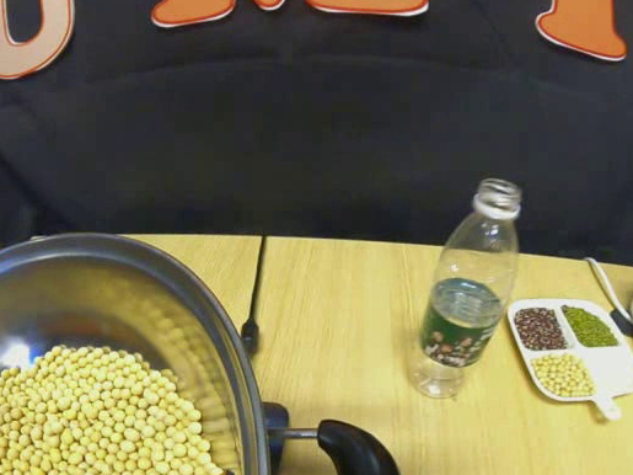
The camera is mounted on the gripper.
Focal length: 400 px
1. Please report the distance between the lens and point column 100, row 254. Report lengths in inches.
7.1 inches
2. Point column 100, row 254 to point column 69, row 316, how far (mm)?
63 millimeters
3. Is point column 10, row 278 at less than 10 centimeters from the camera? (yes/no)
no
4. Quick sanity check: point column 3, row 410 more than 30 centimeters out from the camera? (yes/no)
no
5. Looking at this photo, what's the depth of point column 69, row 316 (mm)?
203 millimeters
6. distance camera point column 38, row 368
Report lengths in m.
0.186 meters
